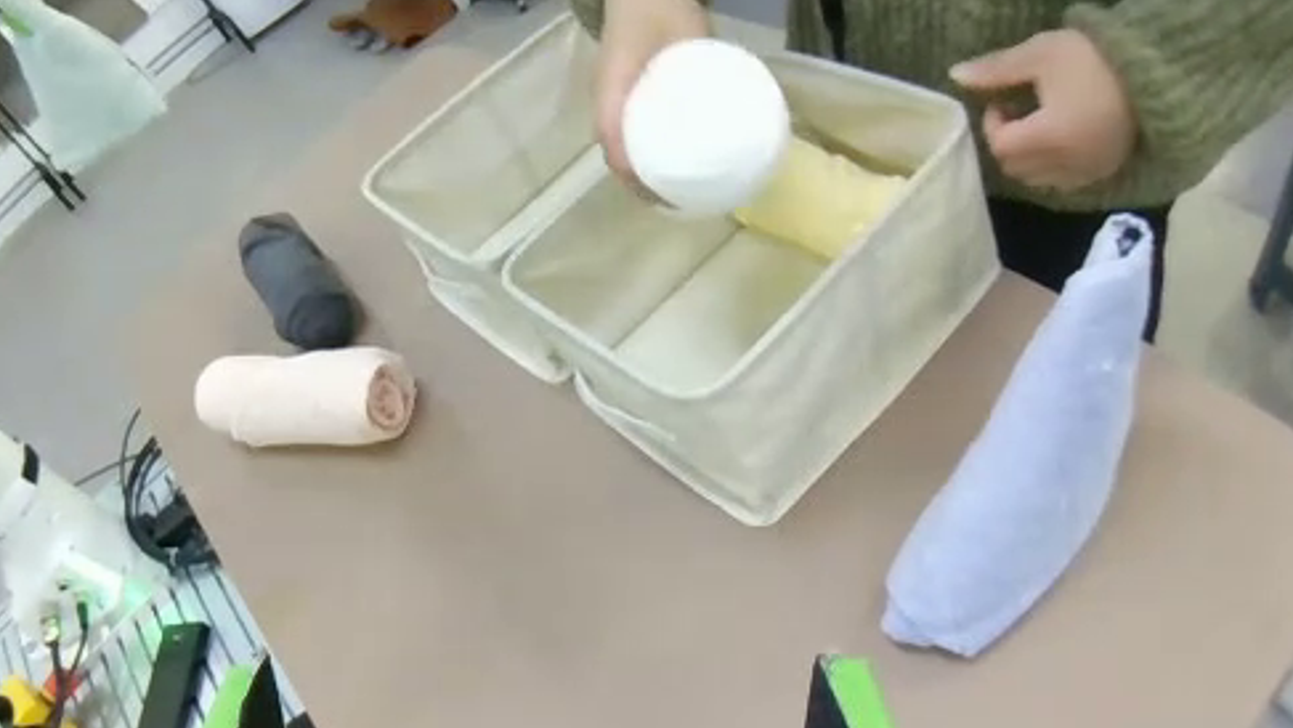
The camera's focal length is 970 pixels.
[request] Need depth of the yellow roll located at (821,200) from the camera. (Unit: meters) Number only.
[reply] 0.664
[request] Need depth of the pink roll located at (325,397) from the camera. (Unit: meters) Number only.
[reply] 0.782
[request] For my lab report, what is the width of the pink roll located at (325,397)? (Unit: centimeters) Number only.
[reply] 7.7
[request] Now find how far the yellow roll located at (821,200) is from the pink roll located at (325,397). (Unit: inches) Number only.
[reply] 16.6
